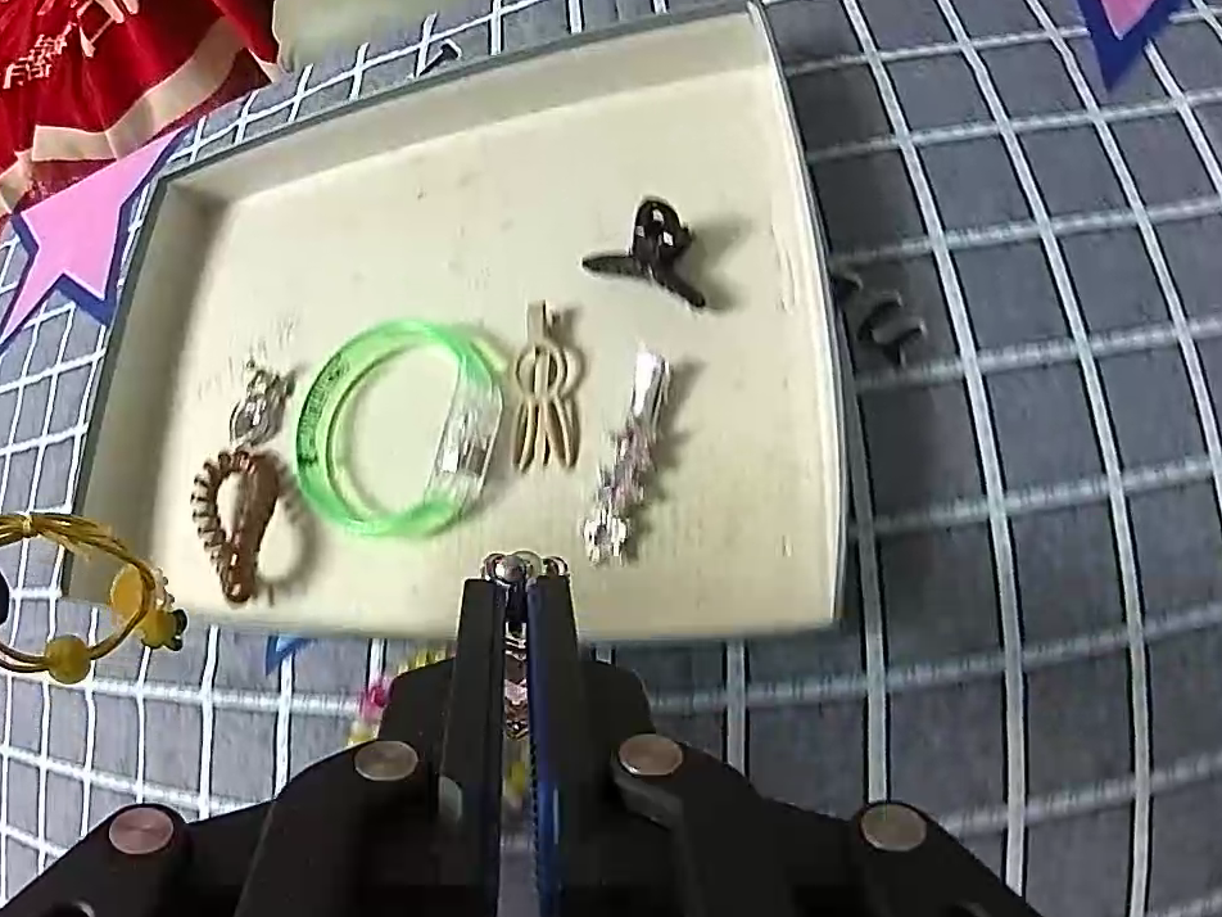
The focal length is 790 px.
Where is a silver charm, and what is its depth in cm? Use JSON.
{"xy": [609, 523], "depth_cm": 23.0}
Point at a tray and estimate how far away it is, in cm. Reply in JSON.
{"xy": [452, 198], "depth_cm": 30.8}
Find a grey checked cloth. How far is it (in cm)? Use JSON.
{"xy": [1152, 632], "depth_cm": 15.7}
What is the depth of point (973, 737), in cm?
17.1
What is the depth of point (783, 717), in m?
0.195
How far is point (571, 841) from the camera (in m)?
0.071
